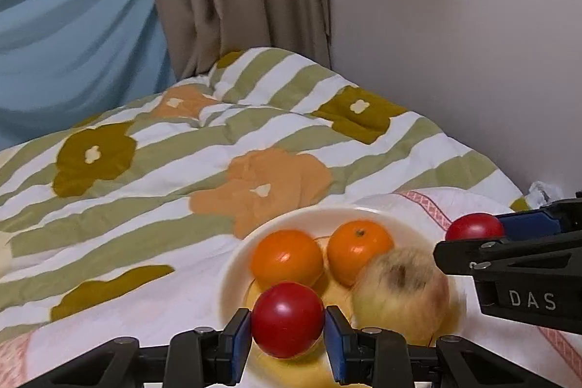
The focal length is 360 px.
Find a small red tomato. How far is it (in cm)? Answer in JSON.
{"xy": [288, 314], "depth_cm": 13.8}
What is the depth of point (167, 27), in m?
1.053
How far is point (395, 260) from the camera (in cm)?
24.7
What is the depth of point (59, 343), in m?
0.294
